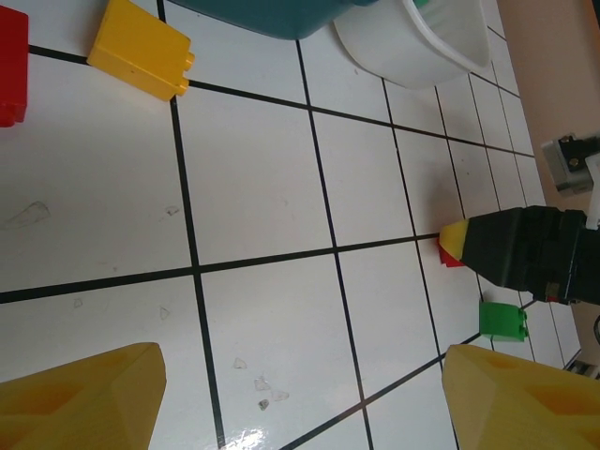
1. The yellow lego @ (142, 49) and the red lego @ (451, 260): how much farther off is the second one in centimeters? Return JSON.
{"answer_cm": 16.0}
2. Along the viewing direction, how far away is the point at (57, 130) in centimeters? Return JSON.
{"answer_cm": 15.3}
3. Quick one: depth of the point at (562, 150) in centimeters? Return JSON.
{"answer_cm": 27.6}
